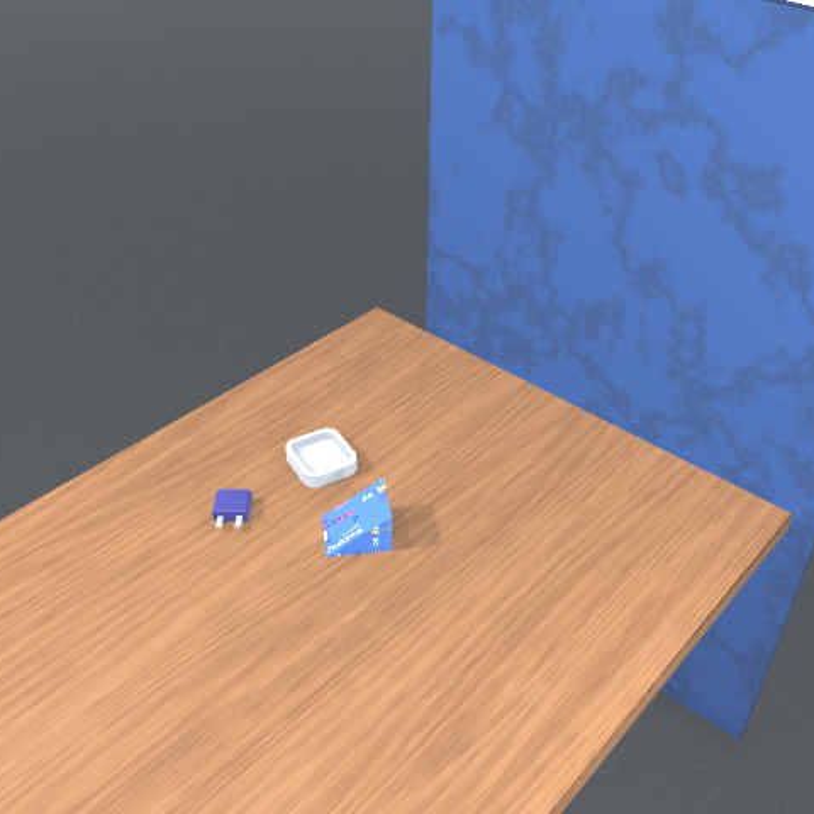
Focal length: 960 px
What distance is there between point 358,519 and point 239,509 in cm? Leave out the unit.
14.2
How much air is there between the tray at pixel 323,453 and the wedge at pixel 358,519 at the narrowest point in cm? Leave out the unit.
5.1
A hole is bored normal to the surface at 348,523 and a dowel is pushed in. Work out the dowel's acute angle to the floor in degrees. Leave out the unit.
55
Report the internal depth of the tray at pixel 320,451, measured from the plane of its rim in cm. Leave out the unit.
1.2
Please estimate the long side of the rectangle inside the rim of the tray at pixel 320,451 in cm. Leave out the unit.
6.6
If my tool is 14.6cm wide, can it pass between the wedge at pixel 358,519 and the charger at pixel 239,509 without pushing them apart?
No
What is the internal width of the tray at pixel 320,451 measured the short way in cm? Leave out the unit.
5.9
